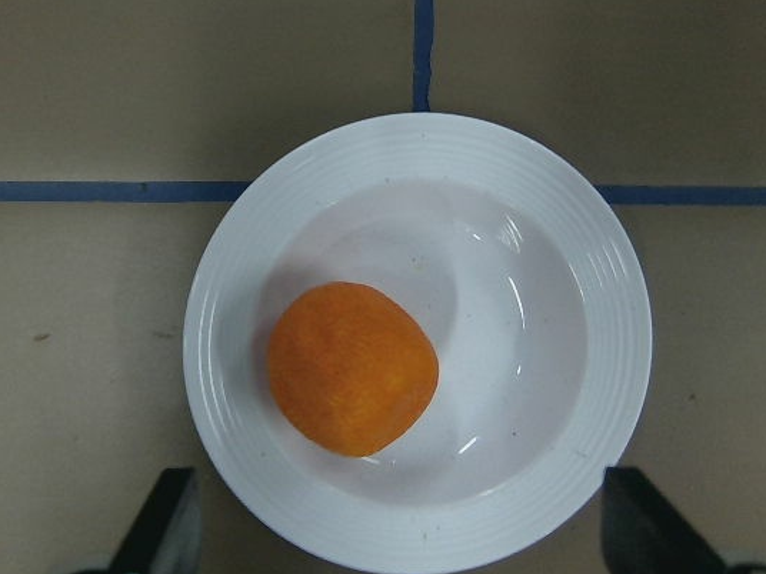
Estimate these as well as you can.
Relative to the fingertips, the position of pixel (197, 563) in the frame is lower.
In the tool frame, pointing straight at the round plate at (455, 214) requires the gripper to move up.
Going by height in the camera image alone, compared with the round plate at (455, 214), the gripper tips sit lower.
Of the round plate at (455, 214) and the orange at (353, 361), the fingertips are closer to the orange.
